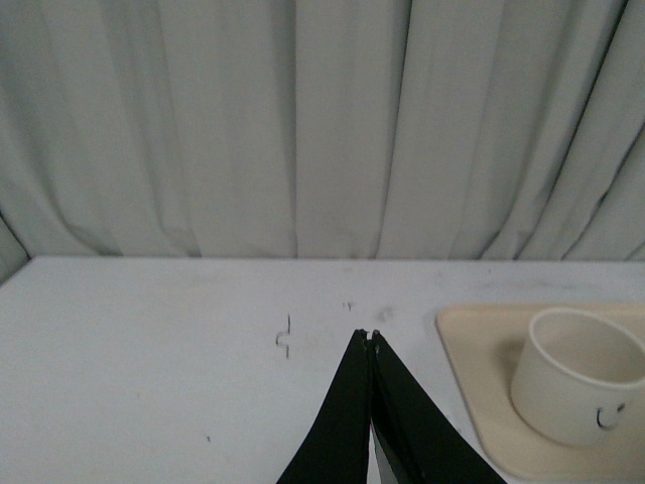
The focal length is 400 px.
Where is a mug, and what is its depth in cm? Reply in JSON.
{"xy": [578, 377], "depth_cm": 30.1}
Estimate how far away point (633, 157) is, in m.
0.503
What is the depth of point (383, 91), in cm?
45.2
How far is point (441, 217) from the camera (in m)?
0.552
